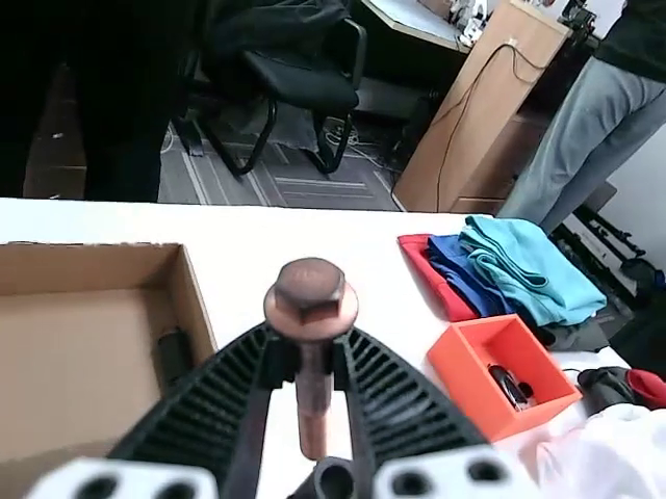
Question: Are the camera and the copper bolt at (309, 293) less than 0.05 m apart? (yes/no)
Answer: No.

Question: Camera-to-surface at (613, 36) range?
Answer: 1.327 m.

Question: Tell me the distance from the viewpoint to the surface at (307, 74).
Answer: 1.694 m.

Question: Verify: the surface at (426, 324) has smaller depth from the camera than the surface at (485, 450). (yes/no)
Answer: No.

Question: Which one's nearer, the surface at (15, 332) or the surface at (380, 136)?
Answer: The surface at (15, 332).

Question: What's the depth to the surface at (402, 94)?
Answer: 2.281 m.

